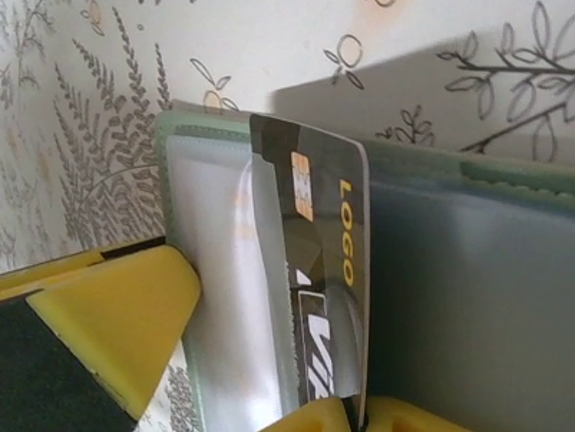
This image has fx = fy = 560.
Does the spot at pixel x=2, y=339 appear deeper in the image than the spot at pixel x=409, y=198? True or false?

true

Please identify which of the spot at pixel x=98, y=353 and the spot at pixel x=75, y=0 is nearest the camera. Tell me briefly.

Pretty sure it's the spot at pixel x=98, y=353.

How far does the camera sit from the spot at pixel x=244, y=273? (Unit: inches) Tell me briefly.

Roughly 5.4 inches.

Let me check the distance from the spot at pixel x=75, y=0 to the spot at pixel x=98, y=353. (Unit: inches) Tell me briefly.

It comes to 5.1 inches.

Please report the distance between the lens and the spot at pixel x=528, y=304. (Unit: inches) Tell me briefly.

Around 2.9 inches.

